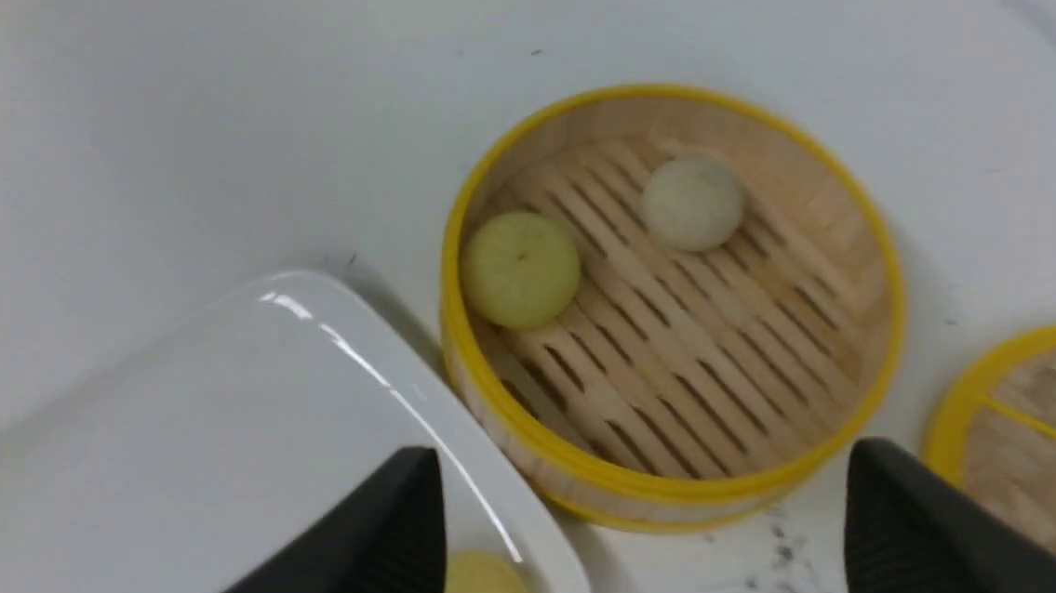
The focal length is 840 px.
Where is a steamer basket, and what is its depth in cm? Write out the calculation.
Location: (667, 405)
Edges: (520, 124), (809, 472)
Size in the image = sqrt((809 - 520)**2 + (472 - 124)**2) = 452 px
Real size ~ 21.4 cm
Depth = focal length * real size / size in the image = 840 * 21.4 / 452 = 39.8 cm
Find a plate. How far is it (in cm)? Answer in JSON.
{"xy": [170, 473], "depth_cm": 37.4}
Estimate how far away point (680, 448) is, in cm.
38.8
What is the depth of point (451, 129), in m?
0.490
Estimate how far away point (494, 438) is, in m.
0.385
